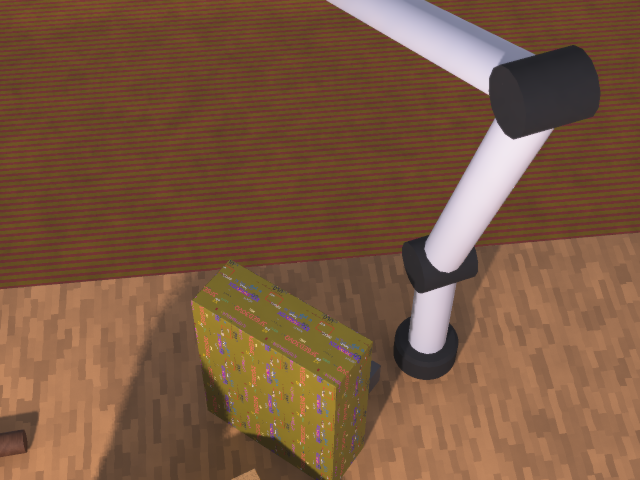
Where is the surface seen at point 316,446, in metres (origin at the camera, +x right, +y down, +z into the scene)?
(-0.003, 0.205, 1.041)

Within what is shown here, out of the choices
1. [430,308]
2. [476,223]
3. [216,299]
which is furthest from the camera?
[430,308]

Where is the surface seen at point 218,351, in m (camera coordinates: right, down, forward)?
(-0.099, 0.109, 1.027)

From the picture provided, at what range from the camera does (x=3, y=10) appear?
2.87 meters

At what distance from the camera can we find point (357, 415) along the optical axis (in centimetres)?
103.9

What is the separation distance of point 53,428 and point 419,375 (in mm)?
403

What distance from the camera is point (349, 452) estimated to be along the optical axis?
1082mm

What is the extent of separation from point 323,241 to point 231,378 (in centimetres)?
134.2

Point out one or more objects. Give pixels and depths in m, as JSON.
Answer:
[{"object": "box", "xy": [283, 371], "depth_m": 0.971}]

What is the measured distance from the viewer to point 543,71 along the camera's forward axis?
2.374ft

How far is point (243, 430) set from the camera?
1128mm

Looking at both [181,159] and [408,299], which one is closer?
[408,299]

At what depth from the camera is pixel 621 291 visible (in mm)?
1256

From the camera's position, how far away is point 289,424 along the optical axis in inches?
41.12

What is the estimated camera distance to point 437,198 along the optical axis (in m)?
2.47

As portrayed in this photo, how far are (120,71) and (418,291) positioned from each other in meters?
1.84

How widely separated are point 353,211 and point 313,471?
1.39 metres
